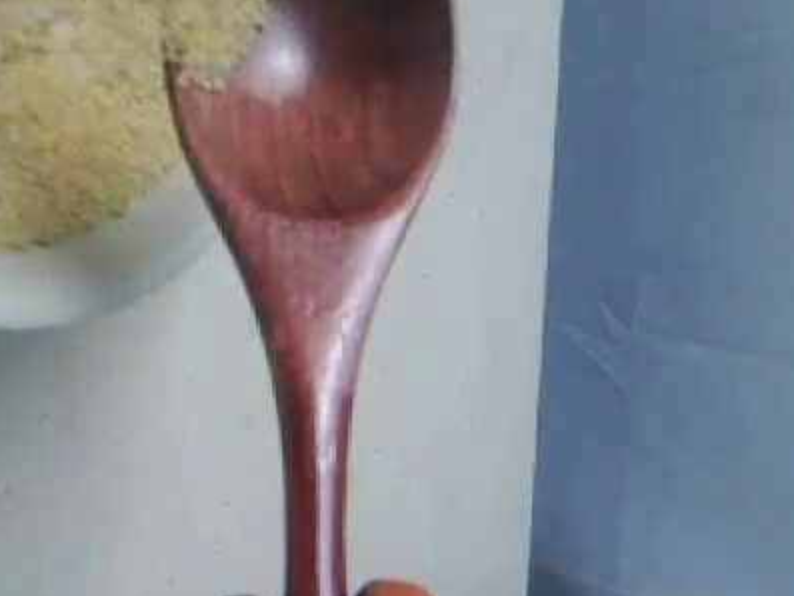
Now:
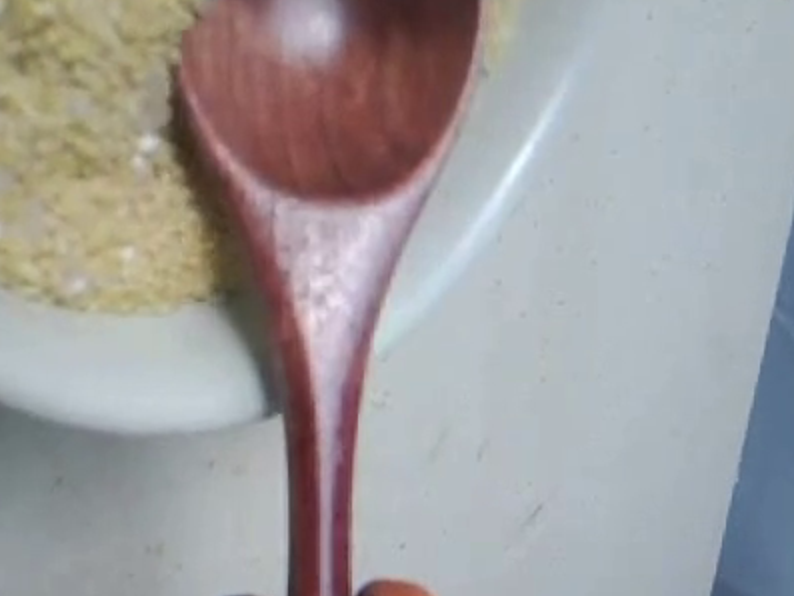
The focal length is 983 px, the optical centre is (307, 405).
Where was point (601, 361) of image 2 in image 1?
[389, 348]
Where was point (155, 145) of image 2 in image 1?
out of view
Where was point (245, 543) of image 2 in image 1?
[83, 491]
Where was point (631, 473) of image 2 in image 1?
[432, 450]
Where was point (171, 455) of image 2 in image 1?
[13, 409]
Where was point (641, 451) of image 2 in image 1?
[438, 430]
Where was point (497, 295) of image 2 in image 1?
hidden
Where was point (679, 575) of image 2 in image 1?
[492, 549]
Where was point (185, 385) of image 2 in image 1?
[6, 298]
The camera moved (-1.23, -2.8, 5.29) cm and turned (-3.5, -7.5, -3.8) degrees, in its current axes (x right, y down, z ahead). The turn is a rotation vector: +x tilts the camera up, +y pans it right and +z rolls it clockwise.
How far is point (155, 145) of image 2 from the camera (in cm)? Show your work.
Match in image 1: out of view, so can't triangulate
Depth by eye ≈ 11.4 cm
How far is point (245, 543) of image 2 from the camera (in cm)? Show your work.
Match in image 1: (83, 491)
Lens distortion: small
With the camera's turn undone = (83, 491) rotated by (3.5, 7.5, 3.8) degrees = (213, 419)
Parallax in y = 419 - 543 = -124 px
Pixels from centre = 419 - 405 = 14 px
Depth = (focal length * move down - pixels from centre * move ahead) / parallax = (983 * (-2.8) - 14 * 5.29) / (-124) = (-2752.4 - 74.06) / (-124) = -2826.46 / (-124) = 22.8 cm
